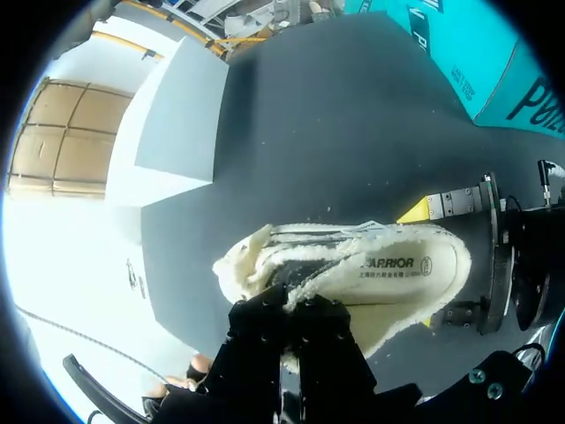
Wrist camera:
[request] Do you think the spot at pixel (188,124) or the cream-and-black fleece-lined canvas shoe @ (380,265) is closer to the camera?
[reply] cream-and-black fleece-lined canvas shoe @ (380,265)
[request] Tell me the distance between the spot at pixel (247,222) and the cream-and-black fleece-lined canvas shoe @ (380,265). (Unit: meters)
[reply] 0.177
[request] Depth estimate for the tongue @ (252,265), please. (Unit: meters)
[reply] 0.142
[request] How far away from the viewer does the spot at pixel (399,273) sit? (Unit: meters)
[reply] 0.135
[request] What is the distance between the camera and the spot at pixel (274,197)? (Unit: meters)
[reply] 0.235
[request] Based on this photo, what's the distance between the tongue @ (252,265) and the spot at pixel (274,197)? (Unit: meters)
[reply] 0.113
